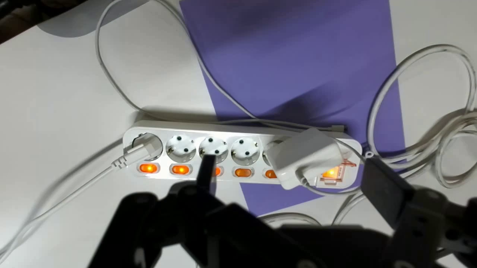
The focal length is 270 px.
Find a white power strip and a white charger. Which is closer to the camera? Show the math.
White power strip: pixel (192, 140), depth ≈ 35.3 cm
White charger: pixel (307, 155), depth ≈ 29.1 cm
Comparison: 29.1 < 35.3
Answer: white charger
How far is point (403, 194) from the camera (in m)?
0.125
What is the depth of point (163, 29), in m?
0.346
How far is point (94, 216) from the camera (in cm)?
42.2
